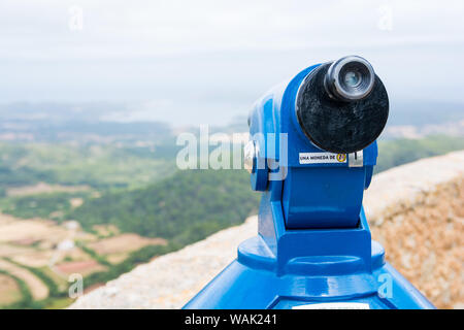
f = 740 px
> Hey, how wide's the telescope lens at (342,105), in cm? A rough figure will do. Number only.
14
> How far is the telescope lens at (342,105) from where the picture was taken, in cm? A rough figure will do. Number only.
112
> The coin-operated telescope at (315,200) — depth, in cm? A rough figure will do. Number only.
121
